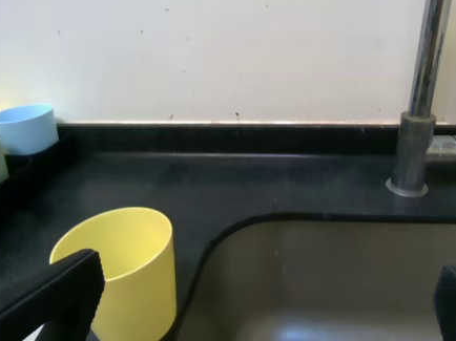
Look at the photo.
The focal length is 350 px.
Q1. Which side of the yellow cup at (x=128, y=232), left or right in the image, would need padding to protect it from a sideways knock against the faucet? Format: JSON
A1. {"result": "right"}

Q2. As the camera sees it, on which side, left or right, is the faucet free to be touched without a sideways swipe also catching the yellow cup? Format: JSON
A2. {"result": "right"}

